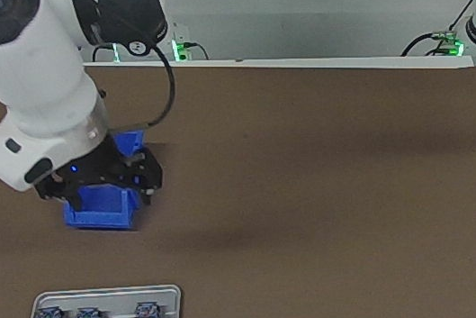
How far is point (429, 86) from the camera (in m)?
1.22
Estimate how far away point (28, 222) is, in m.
1.00
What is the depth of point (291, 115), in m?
1.16
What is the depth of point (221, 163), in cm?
108.0
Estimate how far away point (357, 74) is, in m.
1.23
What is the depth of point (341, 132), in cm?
113.5
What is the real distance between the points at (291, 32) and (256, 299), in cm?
125.6
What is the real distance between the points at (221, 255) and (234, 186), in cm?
14.6
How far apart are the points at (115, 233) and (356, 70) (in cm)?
61.6
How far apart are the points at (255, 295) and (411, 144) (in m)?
0.44
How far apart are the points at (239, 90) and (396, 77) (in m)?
0.34
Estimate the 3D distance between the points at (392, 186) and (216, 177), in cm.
33.9
